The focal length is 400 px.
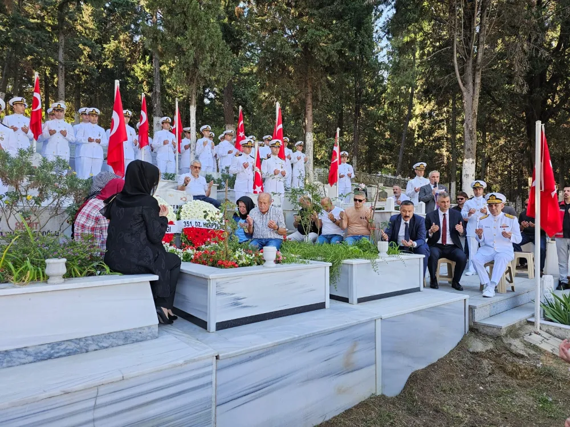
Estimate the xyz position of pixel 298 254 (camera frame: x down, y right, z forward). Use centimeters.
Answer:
(48, 16, 470)

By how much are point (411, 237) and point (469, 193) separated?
787cm

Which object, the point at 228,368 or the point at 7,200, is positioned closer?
the point at 228,368

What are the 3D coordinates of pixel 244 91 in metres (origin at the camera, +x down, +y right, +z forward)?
(-6.35, -2.13, 20.89)

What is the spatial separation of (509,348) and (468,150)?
31.4ft

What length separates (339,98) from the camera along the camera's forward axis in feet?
71.0

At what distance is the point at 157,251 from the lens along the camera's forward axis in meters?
3.47

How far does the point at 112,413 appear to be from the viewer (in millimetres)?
2299

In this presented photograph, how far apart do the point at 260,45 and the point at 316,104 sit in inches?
147

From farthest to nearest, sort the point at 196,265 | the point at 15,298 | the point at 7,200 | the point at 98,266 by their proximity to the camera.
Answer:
1. the point at 7,200
2. the point at 196,265
3. the point at 98,266
4. the point at 15,298

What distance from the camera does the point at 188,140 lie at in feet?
44.3

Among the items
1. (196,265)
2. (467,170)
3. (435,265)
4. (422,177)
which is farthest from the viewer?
(467,170)

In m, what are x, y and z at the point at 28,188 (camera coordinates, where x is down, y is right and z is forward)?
(-0.30, -3.06, 4.77)

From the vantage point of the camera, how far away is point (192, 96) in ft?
40.9

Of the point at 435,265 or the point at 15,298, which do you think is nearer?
the point at 15,298

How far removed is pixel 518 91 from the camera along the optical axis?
13.2 metres

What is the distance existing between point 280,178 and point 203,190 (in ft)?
7.26

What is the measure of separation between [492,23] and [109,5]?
15.7 m

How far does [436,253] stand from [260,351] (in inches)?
158

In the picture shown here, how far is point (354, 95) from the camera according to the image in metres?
22.4

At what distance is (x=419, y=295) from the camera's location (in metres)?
5.12

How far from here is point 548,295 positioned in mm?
5703

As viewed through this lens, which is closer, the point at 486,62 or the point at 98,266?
the point at 98,266
